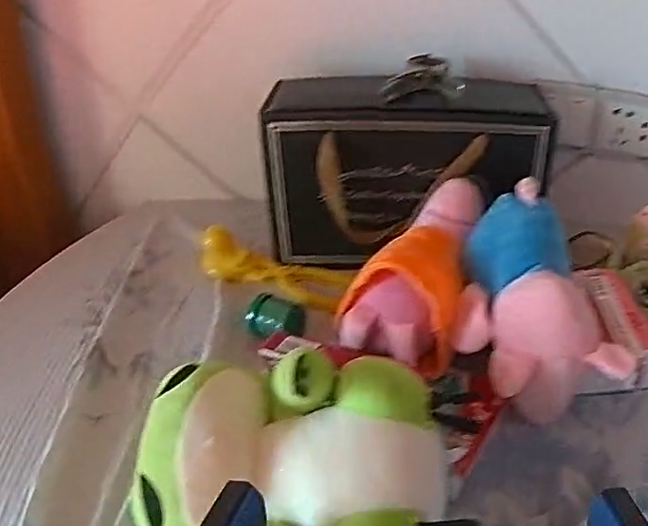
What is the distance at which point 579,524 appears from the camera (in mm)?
345

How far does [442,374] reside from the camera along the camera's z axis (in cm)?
44.6

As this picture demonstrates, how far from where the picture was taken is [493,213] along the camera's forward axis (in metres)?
0.459

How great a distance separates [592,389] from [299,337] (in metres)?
0.259

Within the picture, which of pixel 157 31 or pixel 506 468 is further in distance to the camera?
pixel 157 31

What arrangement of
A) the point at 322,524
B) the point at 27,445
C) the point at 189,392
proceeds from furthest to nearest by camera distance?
1. the point at 27,445
2. the point at 189,392
3. the point at 322,524

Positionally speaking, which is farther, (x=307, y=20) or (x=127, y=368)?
(x=307, y=20)

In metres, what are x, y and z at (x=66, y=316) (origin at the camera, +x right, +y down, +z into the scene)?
(-0.284, 0.050, 0.595)

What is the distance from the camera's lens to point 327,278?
0.599 metres

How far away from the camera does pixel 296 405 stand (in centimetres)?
34.6

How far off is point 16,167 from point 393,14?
500mm

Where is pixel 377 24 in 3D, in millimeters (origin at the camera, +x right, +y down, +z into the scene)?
(51, -266, 608)

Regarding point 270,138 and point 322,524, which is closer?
point 322,524

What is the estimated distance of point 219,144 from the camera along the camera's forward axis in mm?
736

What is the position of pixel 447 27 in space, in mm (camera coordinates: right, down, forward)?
(125, -260, 592)

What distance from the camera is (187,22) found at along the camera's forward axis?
65.2cm

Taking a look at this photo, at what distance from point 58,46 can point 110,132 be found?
14.7 centimetres

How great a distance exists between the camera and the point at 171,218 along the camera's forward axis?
74.6cm

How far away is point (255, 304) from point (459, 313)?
0.630 feet

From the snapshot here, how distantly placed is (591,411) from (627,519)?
1.268 ft

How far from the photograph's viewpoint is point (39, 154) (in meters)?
0.716

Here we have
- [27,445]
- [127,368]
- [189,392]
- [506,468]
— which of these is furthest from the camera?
[127,368]

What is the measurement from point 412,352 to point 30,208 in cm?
56.2
